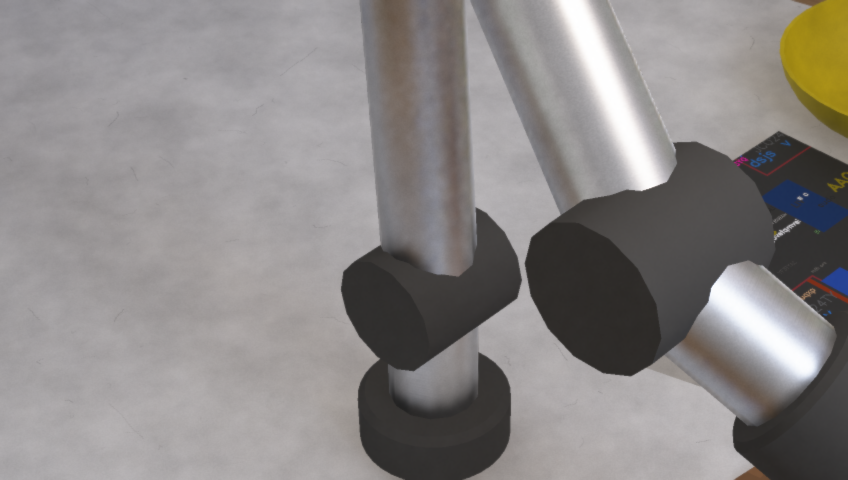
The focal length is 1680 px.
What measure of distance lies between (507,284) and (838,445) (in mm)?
286

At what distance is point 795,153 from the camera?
1112 millimetres

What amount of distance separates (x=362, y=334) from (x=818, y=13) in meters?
0.503

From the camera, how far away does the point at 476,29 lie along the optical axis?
128.0 cm

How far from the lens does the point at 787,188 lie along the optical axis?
1081mm

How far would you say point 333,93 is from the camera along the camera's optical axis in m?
1.213

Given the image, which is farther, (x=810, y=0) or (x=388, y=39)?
(x=810, y=0)

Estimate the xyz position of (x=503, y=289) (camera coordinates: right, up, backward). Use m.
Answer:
(0.041, -0.025, -0.858)

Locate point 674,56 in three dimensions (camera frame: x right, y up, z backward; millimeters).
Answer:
(186, 136, -1242)

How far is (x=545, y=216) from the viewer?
108.9 cm

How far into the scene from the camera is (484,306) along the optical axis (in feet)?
2.793

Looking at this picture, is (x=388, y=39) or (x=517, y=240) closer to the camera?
(x=388, y=39)

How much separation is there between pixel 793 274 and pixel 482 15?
1.429 feet

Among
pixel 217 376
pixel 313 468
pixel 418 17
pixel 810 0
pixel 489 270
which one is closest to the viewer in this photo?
pixel 418 17

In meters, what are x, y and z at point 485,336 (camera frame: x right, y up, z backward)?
(0.037, -0.057, -0.996)

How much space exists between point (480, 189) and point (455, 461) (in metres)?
0.273

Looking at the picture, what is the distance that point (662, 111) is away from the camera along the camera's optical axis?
118.4 cm

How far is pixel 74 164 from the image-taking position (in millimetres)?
1148

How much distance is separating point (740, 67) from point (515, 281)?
1.426 ft

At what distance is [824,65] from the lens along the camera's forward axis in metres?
1.198

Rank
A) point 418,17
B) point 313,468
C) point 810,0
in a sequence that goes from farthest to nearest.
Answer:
point 810,0 > point 313,468 > point 418,17

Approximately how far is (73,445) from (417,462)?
0.196m

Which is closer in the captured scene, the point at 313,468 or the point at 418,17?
the point at 418,17
